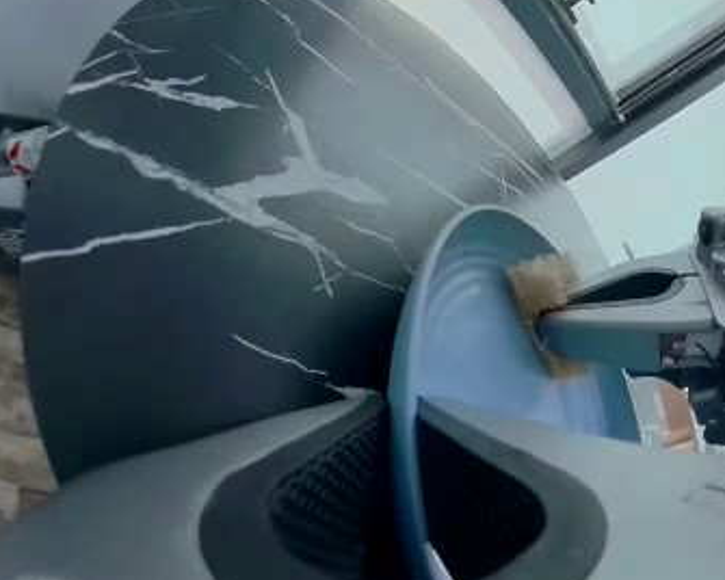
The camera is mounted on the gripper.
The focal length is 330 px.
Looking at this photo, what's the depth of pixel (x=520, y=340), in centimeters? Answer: 18 centimeters.
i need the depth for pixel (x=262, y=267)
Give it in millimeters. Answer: 110 millimeters.
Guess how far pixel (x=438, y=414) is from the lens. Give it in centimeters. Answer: 10 centimeters.
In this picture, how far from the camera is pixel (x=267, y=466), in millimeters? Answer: 73 millimeters.
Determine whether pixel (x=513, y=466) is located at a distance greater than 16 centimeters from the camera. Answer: No.
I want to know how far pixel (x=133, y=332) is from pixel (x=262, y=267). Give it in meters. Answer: 0.05 meters.
